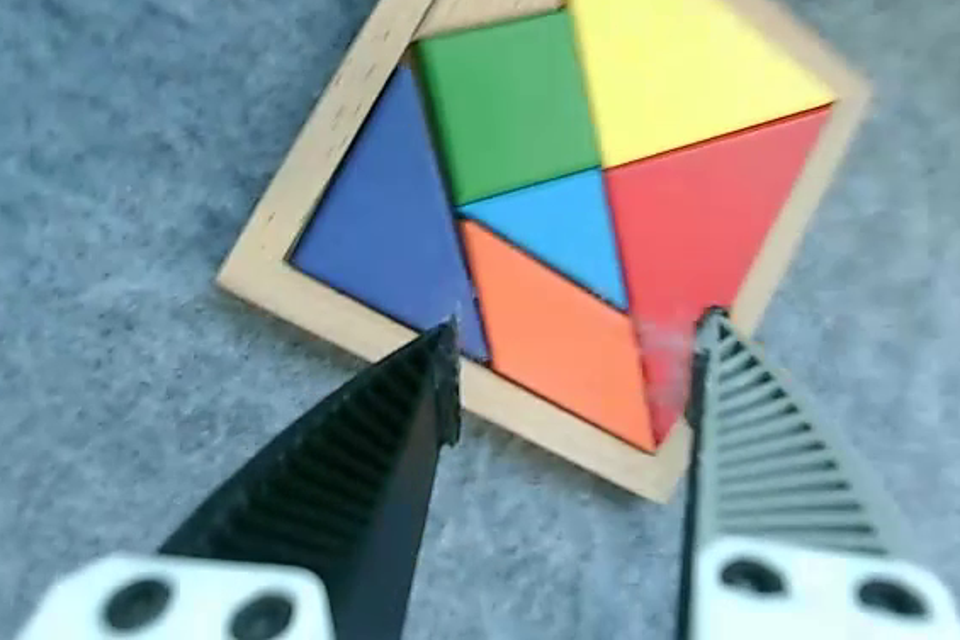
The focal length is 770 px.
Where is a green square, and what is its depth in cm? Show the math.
Location: (510, 112)
Opposite edges: (490, 25), (528, 184)
Size in the image = sqrt((528 - 490)**2 + (184 - 25)**2) = 163 px
True size ~ 3.5 cm
Depth = focal length * true size / size in the image = 770 * 3.5 / 163 = 16.5 cm
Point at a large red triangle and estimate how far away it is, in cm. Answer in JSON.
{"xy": [694, 207], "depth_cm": 18.4}
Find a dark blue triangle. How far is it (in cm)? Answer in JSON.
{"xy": [381, 241], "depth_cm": 15.9}
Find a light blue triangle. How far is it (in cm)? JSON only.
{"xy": [554, 219], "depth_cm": 17.1}
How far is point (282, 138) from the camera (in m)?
0.159
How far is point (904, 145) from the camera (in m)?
0.217
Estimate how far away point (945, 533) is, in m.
0.232
